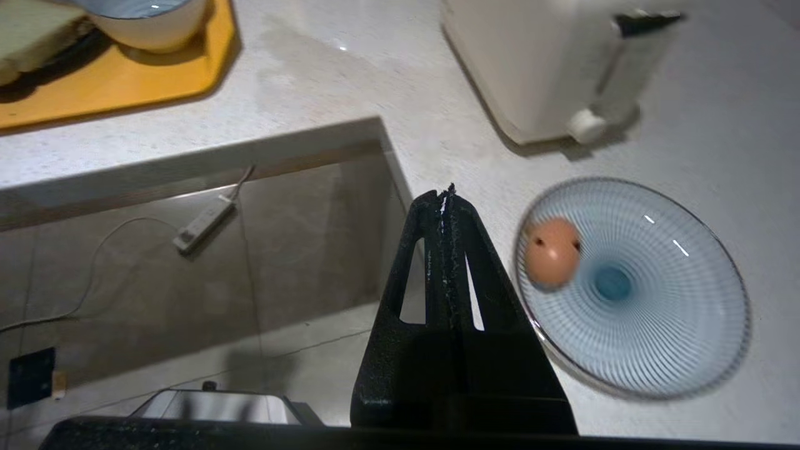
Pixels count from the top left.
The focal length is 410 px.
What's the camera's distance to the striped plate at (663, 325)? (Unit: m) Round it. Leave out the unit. 0.32
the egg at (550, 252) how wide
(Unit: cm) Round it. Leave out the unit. 4
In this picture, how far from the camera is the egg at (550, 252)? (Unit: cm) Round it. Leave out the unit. 30
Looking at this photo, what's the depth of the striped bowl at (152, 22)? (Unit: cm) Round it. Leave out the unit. 38
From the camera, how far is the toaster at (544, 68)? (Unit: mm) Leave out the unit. 315
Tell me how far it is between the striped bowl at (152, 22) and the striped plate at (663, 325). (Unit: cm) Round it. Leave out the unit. 53
